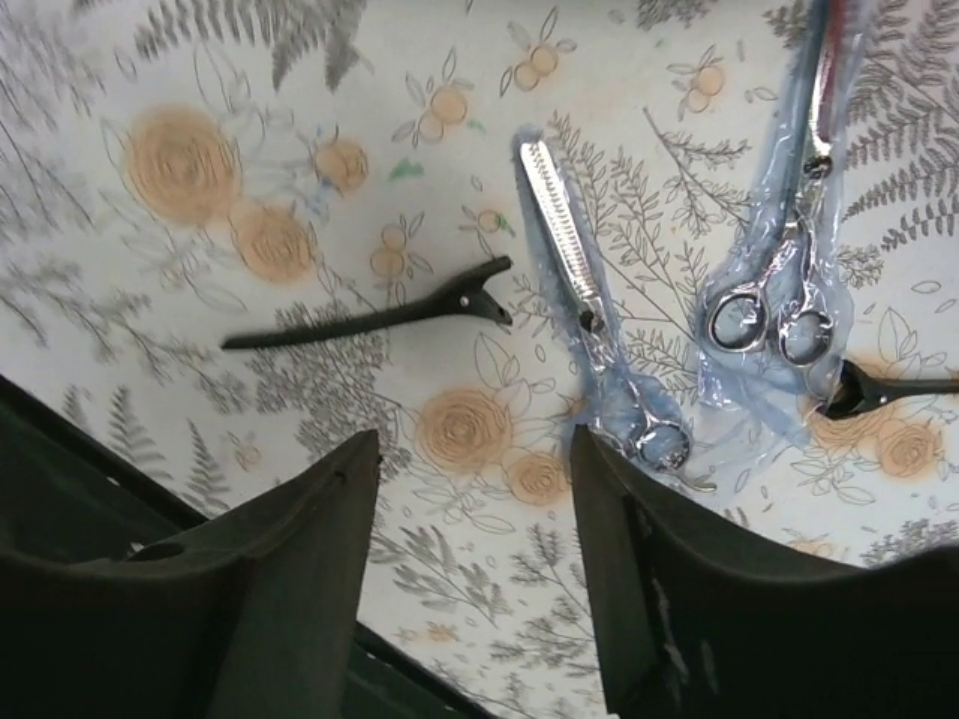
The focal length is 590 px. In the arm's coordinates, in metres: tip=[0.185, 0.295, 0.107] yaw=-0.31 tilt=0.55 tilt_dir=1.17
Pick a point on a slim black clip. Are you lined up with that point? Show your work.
Slim black clip: pixel (465, 295)
Where the gripper would land: (464, 340)
Gap right in the picture ≈ 0.000 m
Gap up in the picture ≈ 0.019 m
Picture right, in the arm's axes = (cos(yaw), sin(yaw)) = (cos(-0.31), sin(-0.31)) = (0.952, -0.305)
Picture up, in the arm's axes = (-sin(yaw), cos(yaw)) = (0.305, 0.952)
Move = gap right * picture right + gap up * picture up = 0.000 * (0.952, -0.305) + 0.019 * (0.305, 0.952) = (0.006, 0.018) m
New position = tip + move = (0.185, 0.295) + (0.006, 0.018) = (0.191, 0.313) m
Distance to move = sqrt(0.006^2 + 0.018^2) = 0.019 m
Lined up (within 0.02 m)? 0.019 < 0.02, so yes
